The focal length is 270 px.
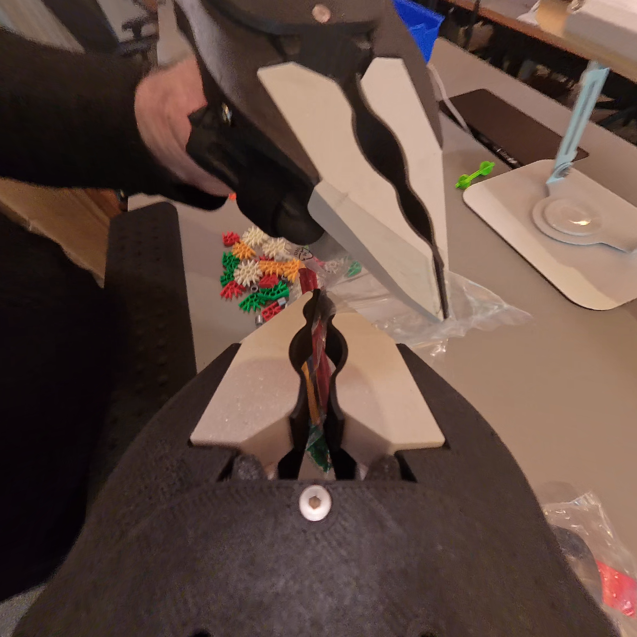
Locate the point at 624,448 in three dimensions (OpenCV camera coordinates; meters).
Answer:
(0.254, 0.108, 0.222)

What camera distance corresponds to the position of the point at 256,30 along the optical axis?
86 millimetres

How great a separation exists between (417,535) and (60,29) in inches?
230.78

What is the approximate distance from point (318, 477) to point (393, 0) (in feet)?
2.659

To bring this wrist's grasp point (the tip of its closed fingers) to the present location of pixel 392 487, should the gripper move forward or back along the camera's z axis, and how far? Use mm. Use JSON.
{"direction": "back", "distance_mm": 101}

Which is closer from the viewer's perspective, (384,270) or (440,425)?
(440,425)

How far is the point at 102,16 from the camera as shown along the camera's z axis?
5.259ft

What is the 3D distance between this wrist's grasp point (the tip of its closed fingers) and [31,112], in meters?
0.216

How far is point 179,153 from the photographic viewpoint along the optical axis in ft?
0.446

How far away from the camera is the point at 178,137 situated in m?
0.125

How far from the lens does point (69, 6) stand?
145.4 centimetres

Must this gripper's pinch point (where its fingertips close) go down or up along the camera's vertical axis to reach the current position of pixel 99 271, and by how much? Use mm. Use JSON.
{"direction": "up", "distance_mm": 121}

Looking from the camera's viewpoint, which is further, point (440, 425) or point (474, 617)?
point (440, 425)

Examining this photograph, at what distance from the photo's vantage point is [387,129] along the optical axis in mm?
98

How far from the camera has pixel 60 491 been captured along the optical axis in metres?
0.225

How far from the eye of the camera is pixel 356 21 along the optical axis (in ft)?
0.314

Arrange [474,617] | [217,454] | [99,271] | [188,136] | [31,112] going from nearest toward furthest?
1. [474,617]
2. [217,454]
3. [188,136]
4. [31,112]
5. [99,271]

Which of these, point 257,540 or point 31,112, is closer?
point 257,540

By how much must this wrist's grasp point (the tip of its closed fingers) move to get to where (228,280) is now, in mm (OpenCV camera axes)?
(-116, -34, 189)

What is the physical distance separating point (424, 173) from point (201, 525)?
0.119 meters

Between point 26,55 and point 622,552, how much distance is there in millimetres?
490

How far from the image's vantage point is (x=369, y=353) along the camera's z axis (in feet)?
0.297

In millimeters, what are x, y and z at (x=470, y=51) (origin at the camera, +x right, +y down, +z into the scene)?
(1352, -2380, 2380)

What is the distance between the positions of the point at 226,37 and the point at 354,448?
0.416ft

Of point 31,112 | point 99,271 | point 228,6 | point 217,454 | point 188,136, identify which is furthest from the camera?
point 99,271

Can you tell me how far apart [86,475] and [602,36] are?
581 mm

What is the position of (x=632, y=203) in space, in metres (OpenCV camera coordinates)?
(0.402, -0.147, 0.343)
